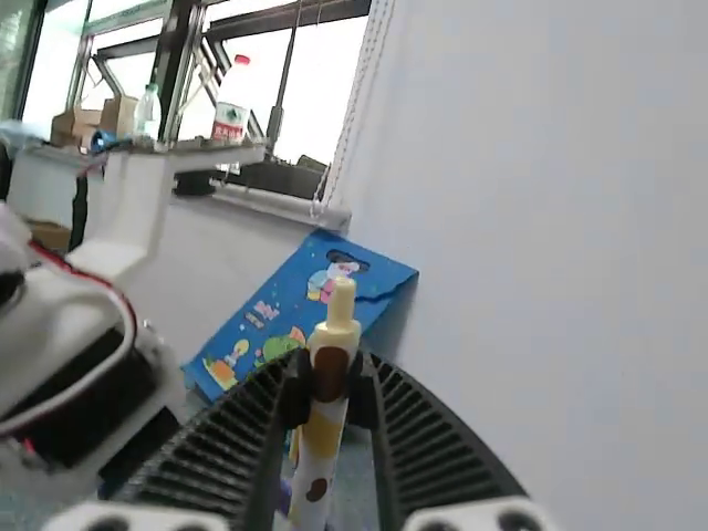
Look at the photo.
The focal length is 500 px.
### So how far away from us is the yellow pen near (321,430) in this picture? Roughly is fine. Reply in plain English.
The image puts the yellow pen near (321,430) at a depth of 0.13 metres.

### distance camera pixel (416,243)
Roughly is fine. Reply in plain English.
The z-distance from the camera to pixel (416,243) is 0.60 metres.

### checking depth order, pixel (183,229) or pixel (477,145) nearer the camera? Reply in plain English.
Of pixel (183,229) and pixel (477,145), nearest the camera position is pixel (477,145).

